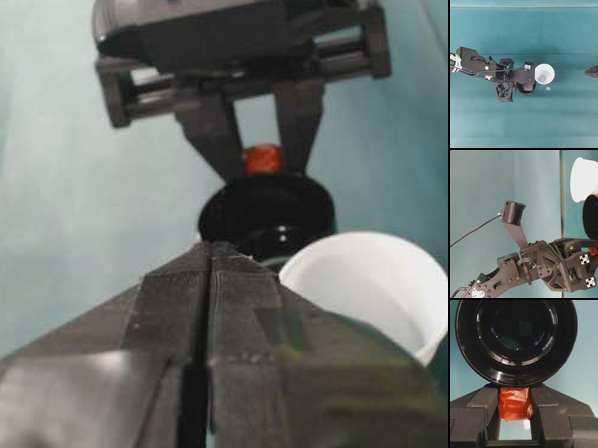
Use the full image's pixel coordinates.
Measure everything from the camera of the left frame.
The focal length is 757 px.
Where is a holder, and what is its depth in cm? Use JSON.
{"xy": [266, 217], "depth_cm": 44.0}
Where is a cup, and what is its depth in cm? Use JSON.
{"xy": [368, 289], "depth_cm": 37.9}
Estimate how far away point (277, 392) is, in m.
0.07
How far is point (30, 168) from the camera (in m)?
0.56
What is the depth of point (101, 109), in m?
0.59
